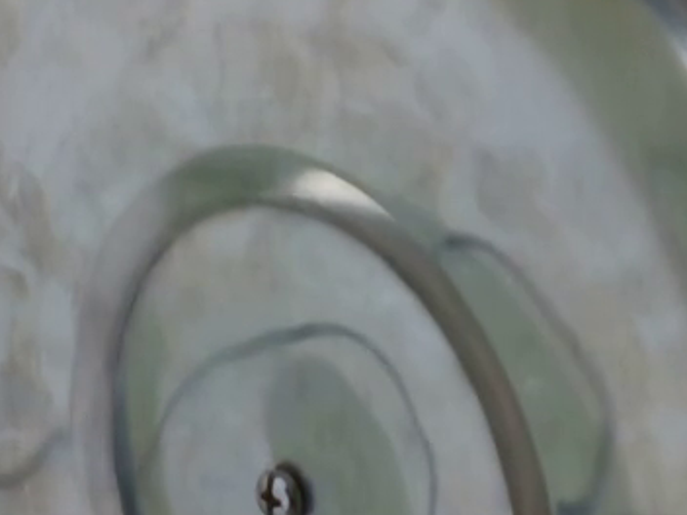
Operator: Next, the distance between the surface at (149, 344) and the surface at (20, 322). (Unit: millimetres) Number only.
Robot: 26
Operator: Distance of the surface at (20, 322) from the lens (millimetres)? Number only.
Robot: 203
Operator: Along the viewing direction, how far away is the surface at (188, 131) (millimetres)? Number only.
Robot: 177
